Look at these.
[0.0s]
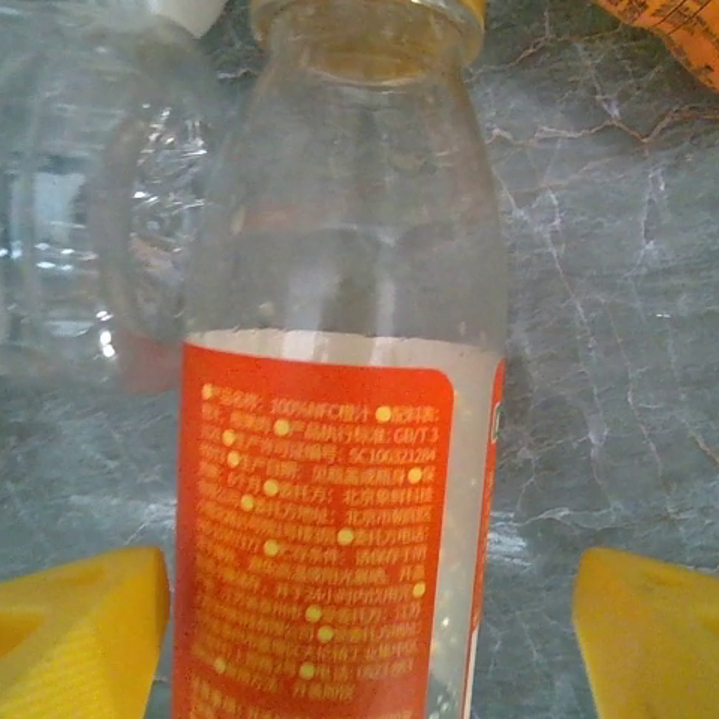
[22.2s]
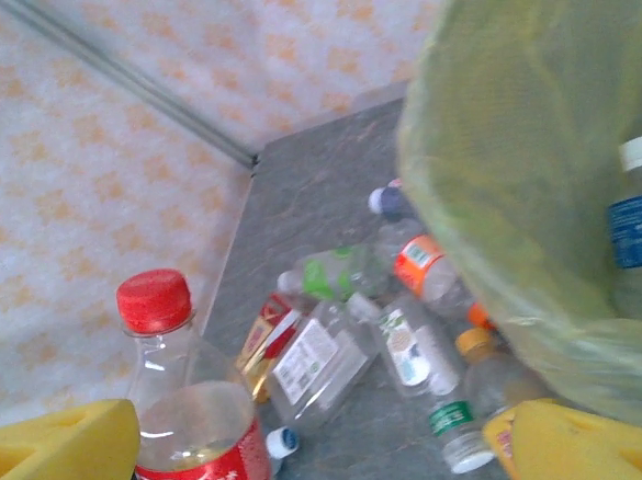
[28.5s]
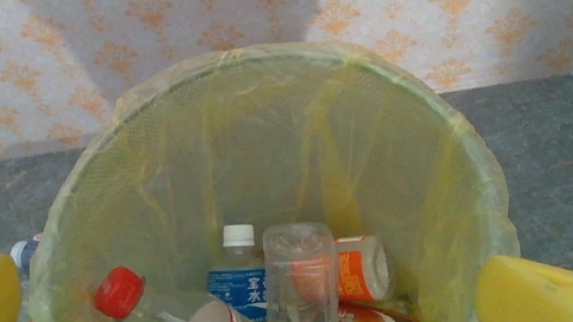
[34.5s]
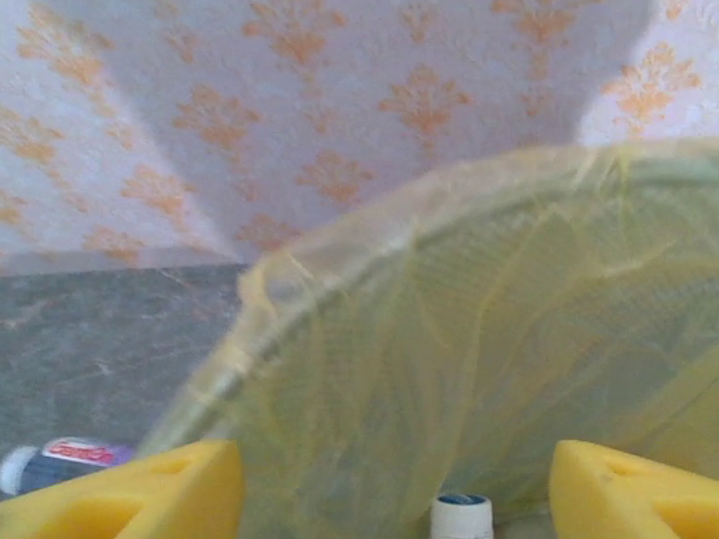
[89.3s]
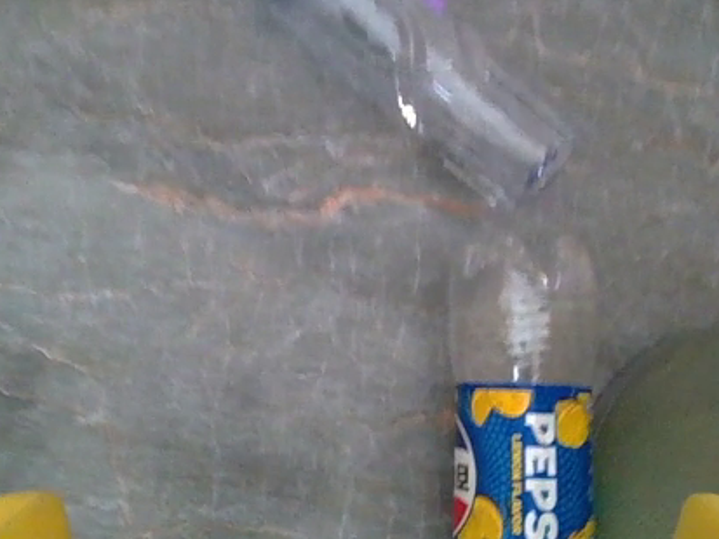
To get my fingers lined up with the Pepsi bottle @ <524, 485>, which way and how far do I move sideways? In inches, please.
Right by 2.3in
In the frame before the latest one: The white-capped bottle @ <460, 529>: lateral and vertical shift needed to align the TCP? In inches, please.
Right by 1.2in, down by 5.9in
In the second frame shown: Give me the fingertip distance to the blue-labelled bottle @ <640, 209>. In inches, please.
About 11.2in
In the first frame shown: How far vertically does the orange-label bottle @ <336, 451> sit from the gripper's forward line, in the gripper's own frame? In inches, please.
Up by 1.0in
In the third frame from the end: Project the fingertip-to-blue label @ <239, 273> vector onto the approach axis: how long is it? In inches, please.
About 9.7in
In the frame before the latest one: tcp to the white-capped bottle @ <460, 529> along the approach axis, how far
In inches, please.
About 4.1in
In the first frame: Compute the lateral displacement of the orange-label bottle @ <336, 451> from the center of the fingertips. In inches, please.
Left by 0.2in
